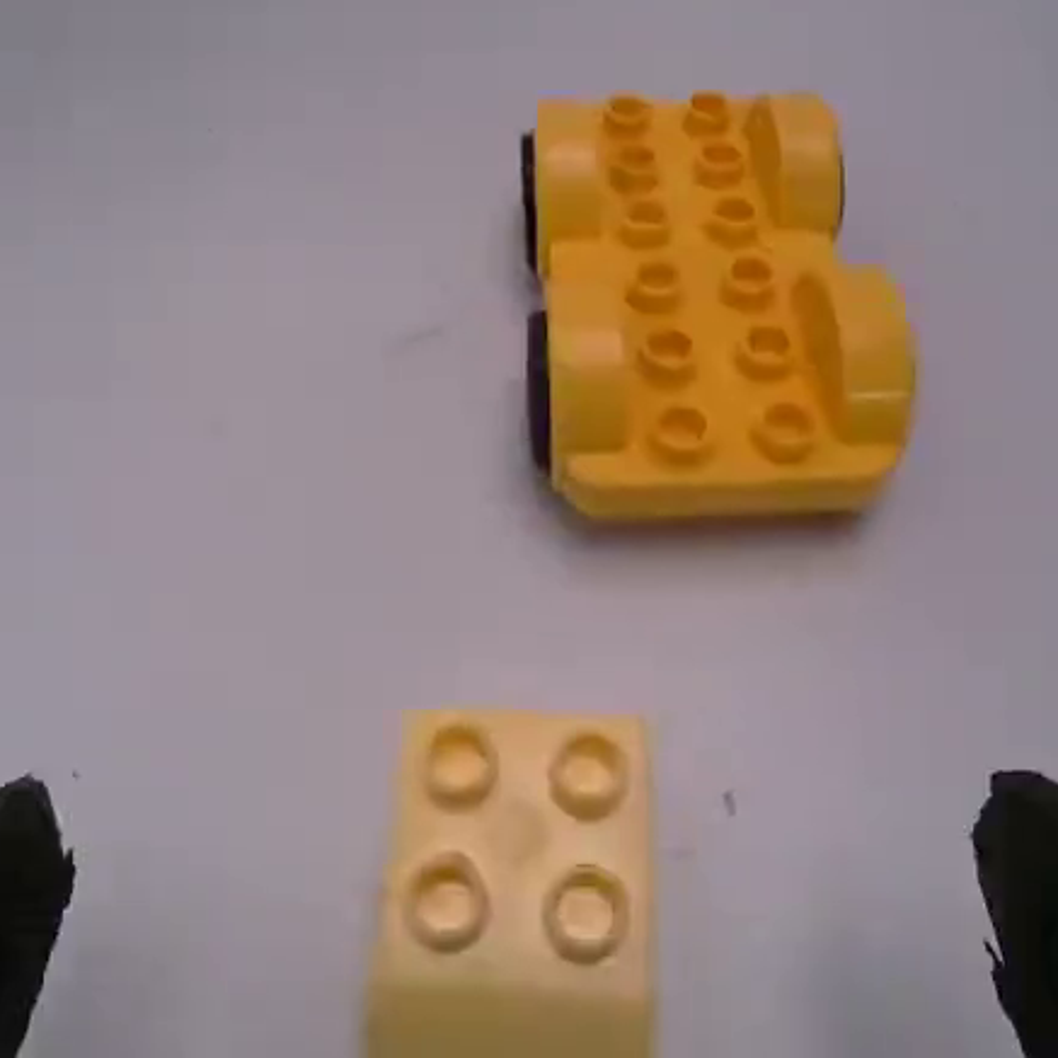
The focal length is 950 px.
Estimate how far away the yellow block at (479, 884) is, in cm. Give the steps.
True span ≈ 3.0 cm
Endpoints: (383, 884), (650, 884)
Span in pixels = 650 - 383 = 267 px
Depth = focal length × true span / span in pixels = 950 × 3.0 / 267 = 10.7 cm
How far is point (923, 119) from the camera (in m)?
0.222
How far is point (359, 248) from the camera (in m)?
0.201
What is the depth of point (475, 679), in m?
0.146
